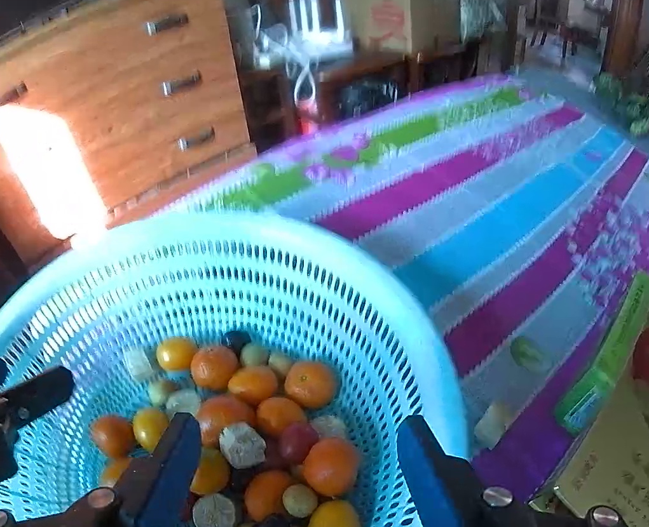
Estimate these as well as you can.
What's the z-distance of the round light-blue perforated basket at pixel (238, 229) from the camera?
About 0.306 meters.
Does the photo show a green fruit? Answer yes or no.
Yes.
